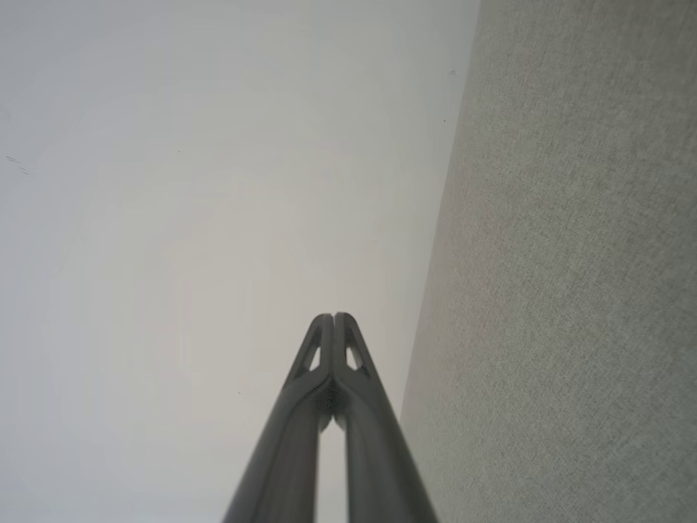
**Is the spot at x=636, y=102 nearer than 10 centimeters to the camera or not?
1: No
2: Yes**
1

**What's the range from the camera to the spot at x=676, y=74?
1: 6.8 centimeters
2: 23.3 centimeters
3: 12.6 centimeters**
3

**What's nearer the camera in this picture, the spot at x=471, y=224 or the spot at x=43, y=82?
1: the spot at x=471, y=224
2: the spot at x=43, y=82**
1

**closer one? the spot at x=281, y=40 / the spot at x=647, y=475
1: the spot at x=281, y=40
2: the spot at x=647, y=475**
2

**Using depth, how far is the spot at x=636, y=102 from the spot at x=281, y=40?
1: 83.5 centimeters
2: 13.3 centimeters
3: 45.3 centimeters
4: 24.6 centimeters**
3

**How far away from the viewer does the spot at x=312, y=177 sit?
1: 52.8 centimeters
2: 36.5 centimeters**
1

